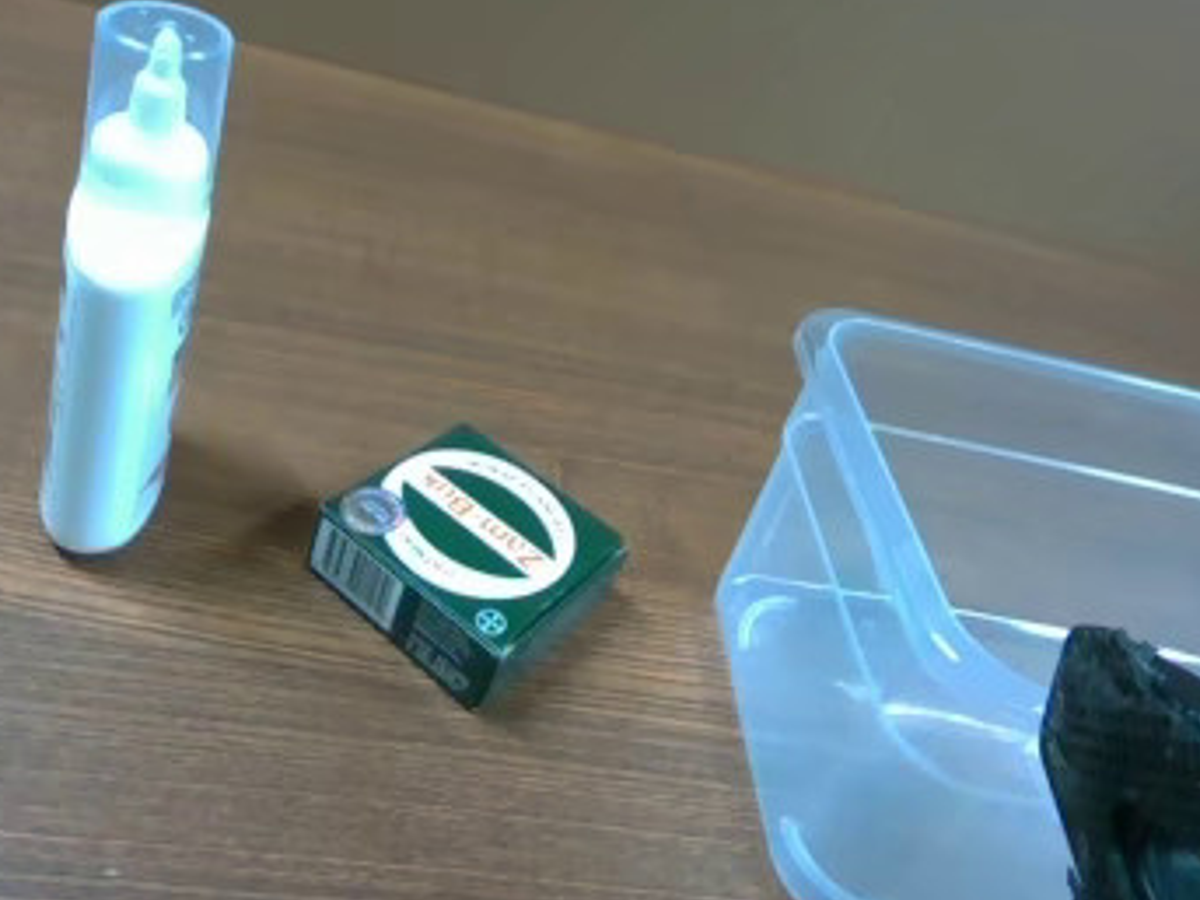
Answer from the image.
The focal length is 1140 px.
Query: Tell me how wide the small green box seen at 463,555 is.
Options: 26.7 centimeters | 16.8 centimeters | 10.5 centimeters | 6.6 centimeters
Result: 6.6 centimeters
